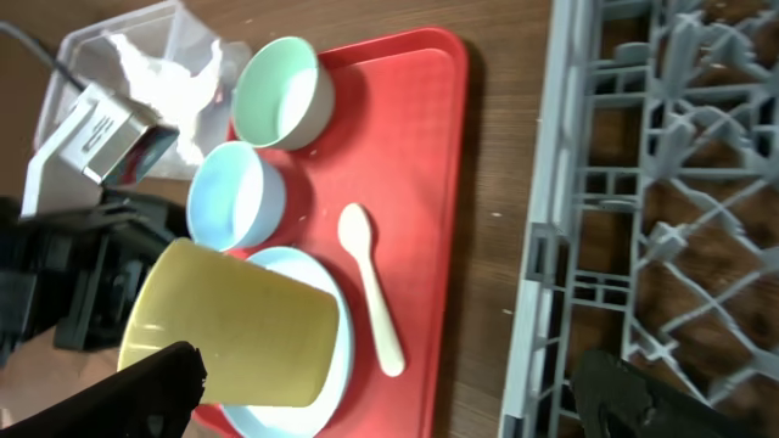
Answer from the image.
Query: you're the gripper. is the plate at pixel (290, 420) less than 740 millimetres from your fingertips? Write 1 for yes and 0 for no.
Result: 1
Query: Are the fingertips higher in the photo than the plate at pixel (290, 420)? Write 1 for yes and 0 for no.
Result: 1
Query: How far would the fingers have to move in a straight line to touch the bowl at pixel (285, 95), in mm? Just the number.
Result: 414
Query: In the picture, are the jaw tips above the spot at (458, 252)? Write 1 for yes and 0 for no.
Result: 0
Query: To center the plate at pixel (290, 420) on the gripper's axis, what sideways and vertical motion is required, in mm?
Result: 91 to the left, then 255 down
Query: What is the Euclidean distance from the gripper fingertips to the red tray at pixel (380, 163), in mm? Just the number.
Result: 291
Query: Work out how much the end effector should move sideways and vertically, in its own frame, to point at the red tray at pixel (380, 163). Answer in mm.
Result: 7 to the left, then 37 down
